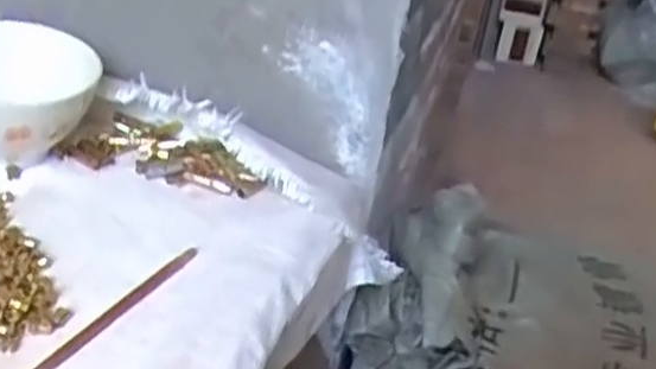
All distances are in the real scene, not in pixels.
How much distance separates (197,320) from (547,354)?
0.464 m

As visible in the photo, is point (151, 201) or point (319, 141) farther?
point (319, 141)

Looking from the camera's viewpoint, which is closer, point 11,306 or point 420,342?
point 11,306

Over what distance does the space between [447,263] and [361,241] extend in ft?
0.783

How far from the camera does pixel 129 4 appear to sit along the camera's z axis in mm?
624

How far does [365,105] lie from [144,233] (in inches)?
7.90

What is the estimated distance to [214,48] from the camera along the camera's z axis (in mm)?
631

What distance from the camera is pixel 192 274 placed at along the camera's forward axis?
0.524 m

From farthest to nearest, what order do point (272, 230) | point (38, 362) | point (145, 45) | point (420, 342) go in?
1. point (420, 342)
2. point (145, 45)
3. point (272, 230)
4. point (38, 362)

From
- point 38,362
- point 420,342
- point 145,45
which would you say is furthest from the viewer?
point 420,342

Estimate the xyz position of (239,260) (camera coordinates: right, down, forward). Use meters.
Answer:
(-0.061, 0.052, 0.541)

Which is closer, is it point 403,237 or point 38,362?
point 38,362

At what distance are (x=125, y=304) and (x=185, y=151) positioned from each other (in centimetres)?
17.7

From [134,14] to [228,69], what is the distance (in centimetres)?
8.5

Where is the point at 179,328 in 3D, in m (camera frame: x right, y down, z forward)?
(-0.091, 0.088, 0.480)

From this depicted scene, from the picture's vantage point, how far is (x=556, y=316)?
2.838 ft

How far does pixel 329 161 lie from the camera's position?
0.667m

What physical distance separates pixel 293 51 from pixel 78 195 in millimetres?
198

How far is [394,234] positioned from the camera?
81.8 cm

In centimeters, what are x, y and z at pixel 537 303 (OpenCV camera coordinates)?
(23.2, 13.1, 87.2)

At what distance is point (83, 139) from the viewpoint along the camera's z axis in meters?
0.648

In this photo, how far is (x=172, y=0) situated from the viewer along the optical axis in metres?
0.607

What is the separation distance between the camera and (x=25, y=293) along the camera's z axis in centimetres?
49.2
